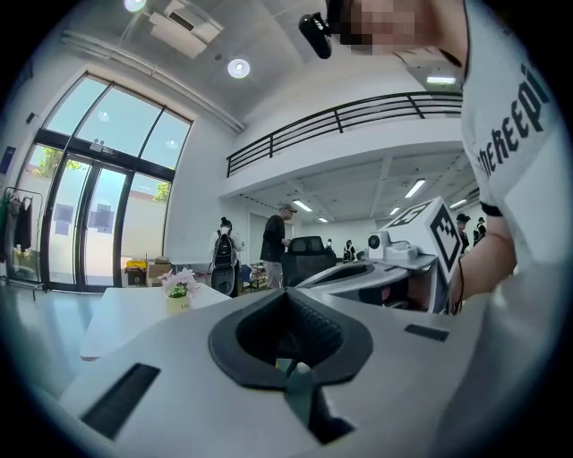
What distance separates point (304, 115) from the camera in feet?
Looks like 8.2 feet.

camera distance: point (373, 198) less than point (164, 228)? Reply YES or NO.
NO.

Point (283, 104) — depth in feet?
Point (283, 104) sits about 9.5 feet away.

dist point (382, 199) to point (283, 104) in feet?
The distance is about 13.9 feet.

Tell me the distance from the viewpoint to point (397, 148). Measure in feet.
Looks like 4.9 feet.

